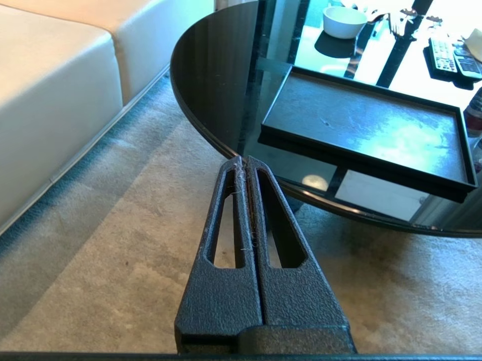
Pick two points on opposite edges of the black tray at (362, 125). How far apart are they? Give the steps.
Physical size: about 36.3 cm
Endpoints: (274, 99), (471, 158)
Size in pixels = sqrt((471 - 274)^2 + (158 - 99)^2) = 206 px
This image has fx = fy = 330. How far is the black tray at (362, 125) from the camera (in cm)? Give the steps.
Distance from the camera = focal length * physical size / size in pixels = 330 * 36.3 / 206 = 58.2 cm
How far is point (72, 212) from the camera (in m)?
1.008
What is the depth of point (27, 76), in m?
0.723
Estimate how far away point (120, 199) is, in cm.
105.3
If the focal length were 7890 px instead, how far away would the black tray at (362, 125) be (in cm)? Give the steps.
Distance from the camera = focal length * physical size / size in pixels = 7890 * 36.3 / 206 = 1390.3 cm
